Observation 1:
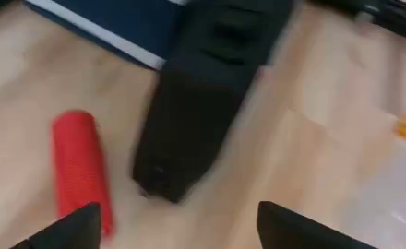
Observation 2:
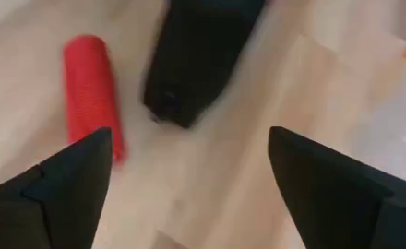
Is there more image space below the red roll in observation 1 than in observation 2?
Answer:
No.
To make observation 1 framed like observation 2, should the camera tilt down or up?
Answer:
Down.
